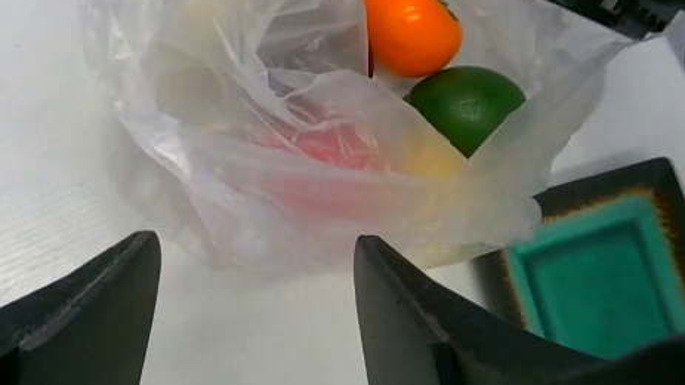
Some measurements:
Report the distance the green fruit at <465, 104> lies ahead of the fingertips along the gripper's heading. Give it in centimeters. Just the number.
19.3
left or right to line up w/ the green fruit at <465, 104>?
right
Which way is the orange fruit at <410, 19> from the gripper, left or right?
right
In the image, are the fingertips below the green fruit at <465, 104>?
yes
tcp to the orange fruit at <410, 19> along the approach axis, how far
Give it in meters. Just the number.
0.232
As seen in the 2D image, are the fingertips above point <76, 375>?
yes
